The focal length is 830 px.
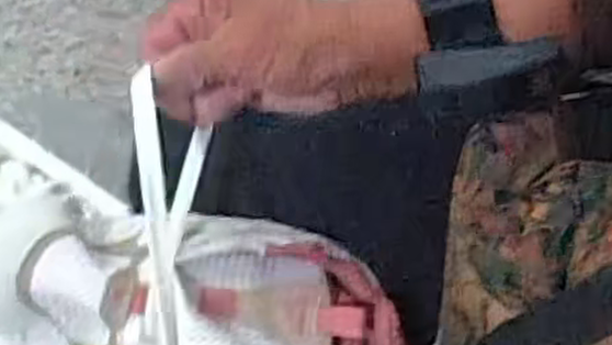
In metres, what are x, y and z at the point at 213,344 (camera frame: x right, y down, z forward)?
(-0.043, 0.082, 0.402)

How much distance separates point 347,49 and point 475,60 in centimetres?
6.2

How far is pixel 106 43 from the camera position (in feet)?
3.426

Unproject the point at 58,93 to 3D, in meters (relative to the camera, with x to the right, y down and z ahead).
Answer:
(-0.288, -0.092, 1.018)

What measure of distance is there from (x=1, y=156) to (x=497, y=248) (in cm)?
57.0

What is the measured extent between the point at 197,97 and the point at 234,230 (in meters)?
0.074

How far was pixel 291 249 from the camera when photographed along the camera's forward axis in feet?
1.377

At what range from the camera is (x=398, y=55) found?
400 millimetres

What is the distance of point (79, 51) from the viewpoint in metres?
1.043

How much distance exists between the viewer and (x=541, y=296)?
13.83 inches

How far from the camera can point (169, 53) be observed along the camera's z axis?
39.2cm

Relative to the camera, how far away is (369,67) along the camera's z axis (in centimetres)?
40.3

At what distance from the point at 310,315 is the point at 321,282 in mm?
18

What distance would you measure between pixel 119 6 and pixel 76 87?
0.125 m

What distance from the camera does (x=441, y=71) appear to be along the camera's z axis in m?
0.396

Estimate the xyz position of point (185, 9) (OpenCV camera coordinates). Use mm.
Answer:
(-55, -76, 397)

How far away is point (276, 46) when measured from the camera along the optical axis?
393 mm

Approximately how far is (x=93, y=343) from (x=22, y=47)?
0.716 meters
